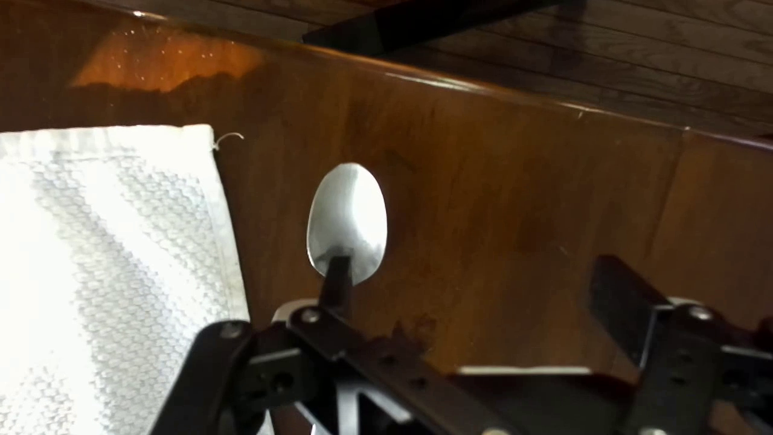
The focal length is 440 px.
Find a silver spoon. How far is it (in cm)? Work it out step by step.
Position in the image: (348, 211)
Edge pixels: (309, 218), (387, 228)
Span in the image = √((387 - 309)² + (228 - 218)²) = 79 px
Physical span ≈ 3.4 cm
Depth = focal length × physical span / span in the image = 440 × 3.4 / 79 = 18.9 cm
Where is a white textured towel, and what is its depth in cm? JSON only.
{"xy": [115, 253], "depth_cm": 19.1}
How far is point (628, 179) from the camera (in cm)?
19.5
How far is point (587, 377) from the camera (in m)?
0.095
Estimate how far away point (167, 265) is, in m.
0.192
